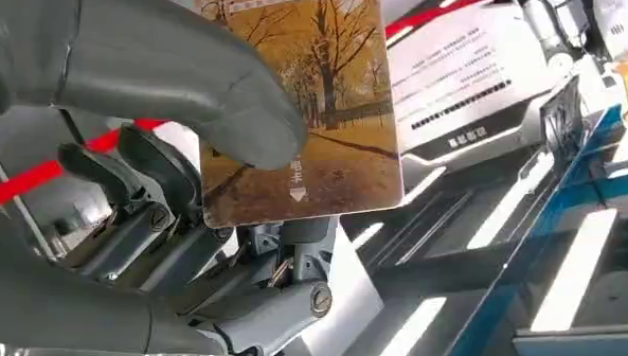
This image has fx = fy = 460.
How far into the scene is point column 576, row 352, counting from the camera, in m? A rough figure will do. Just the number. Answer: 2.1
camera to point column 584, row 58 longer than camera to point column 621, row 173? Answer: No
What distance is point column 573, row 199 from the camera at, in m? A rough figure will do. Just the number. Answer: 3.8
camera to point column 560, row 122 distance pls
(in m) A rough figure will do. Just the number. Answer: 4.4
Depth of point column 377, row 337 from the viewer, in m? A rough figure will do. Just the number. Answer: 3.5
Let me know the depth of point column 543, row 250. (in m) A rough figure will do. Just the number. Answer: 3.2
